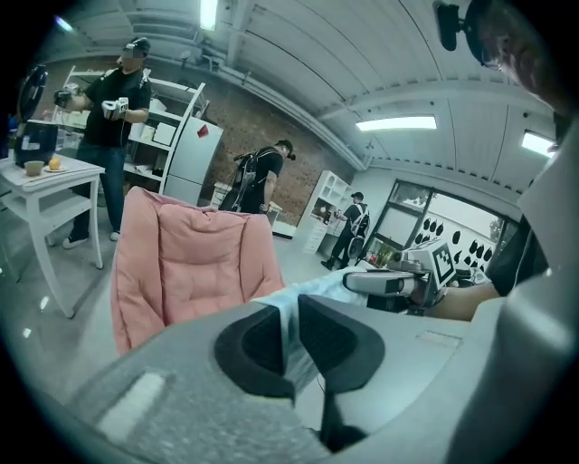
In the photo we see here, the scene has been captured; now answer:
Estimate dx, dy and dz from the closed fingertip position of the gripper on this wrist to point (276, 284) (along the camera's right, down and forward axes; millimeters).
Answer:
(-81, 201, 472)

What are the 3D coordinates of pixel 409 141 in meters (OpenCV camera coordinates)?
(2.338, -1.706, 1.987)

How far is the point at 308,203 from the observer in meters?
3.427

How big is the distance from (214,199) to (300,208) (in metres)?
2.066

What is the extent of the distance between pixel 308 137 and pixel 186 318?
11.780ft

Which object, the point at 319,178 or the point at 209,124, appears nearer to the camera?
the point at 209,124

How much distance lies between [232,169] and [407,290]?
9.601ft

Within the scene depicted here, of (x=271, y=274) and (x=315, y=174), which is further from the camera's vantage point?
(x=315, y=174)

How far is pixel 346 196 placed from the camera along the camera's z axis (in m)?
3.668

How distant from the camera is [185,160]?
5.073 feet

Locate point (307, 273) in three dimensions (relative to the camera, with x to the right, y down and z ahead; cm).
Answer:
(24.1, 77.7, 222.5)

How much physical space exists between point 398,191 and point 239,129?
12.677 feet

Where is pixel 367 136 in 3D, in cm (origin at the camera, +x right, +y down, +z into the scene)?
(169.6, -204.8, 255.3)

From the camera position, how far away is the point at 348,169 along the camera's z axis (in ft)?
12.373

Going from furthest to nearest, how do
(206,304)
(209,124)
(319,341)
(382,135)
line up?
(382,135)
(209,124)
(206,304)
(319,341)

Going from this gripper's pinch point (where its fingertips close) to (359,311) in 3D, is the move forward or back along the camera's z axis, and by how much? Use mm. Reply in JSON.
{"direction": "back", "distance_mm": 37}

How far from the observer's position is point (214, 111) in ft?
6.145

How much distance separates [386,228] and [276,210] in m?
2.645

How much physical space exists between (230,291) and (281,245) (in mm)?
2360

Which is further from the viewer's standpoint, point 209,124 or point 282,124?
point 282,124

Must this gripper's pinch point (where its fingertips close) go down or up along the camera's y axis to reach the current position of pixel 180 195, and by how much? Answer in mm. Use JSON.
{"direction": "up", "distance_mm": 522}

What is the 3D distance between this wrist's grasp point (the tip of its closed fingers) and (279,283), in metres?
0.523

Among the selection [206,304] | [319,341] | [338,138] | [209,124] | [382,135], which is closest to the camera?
[319,341]

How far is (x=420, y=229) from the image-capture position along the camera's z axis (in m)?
2.351

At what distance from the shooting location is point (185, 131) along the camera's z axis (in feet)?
4.578

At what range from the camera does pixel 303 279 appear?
78.72 inches

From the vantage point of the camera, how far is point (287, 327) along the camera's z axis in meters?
0.090
